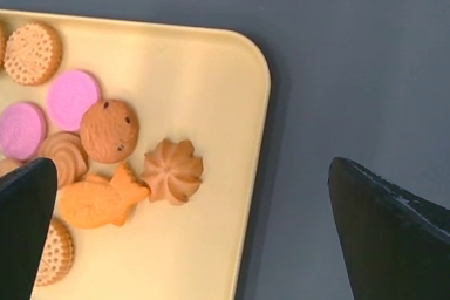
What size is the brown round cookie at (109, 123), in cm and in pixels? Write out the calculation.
Actual size ≈ 4.3 cm
Edge pixels: (109, 100), (109, 163)
Apparent size = 163 - 100 = 63 px
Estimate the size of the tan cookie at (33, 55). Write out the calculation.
Actual size ≈ 4.7 cm
Edge pixels: (33, 22), (33, 84)
Apparent size = 84 - 22 = 62 px
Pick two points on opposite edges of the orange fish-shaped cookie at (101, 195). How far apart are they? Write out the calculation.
Actual size ≈ 3.7 cm
Edge pixels: (91, 175), (116, 224)
Apparent size = √((116 - 91)² + (224 - 175)²) = 55 px
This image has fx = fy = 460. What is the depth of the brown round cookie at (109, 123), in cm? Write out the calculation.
Depth = focal length · actual size / apparent size = 460 · 4.3 / 63 = 31.4 cm
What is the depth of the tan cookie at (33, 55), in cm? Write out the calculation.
Depth = focal length · actual size / apparent size = 460 · 4.7 / 62 = 34.9 cm
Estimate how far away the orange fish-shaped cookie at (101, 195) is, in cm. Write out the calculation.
Depth = focal length · actual size / apparent size = 460 · 3.7 / 55 = 30.9 cm
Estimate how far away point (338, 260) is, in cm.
26.5
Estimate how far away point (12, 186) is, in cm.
11.4
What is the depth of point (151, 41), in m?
0.32
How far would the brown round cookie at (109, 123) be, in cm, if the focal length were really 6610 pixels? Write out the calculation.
Depth = focal length · actual size / apparent size = 6610 · 4.3 / 63 = 451.2 cm
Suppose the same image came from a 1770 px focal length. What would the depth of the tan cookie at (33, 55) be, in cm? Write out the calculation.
Depth = focal length · actual size / apparent size = 1770 · 4.7 / 62 = 134.2 cm
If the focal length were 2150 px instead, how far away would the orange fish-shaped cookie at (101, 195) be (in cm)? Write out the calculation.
Depth = focal length · actual size / apparent size = 2150 · 3.7 / 55 = 144.6 cm
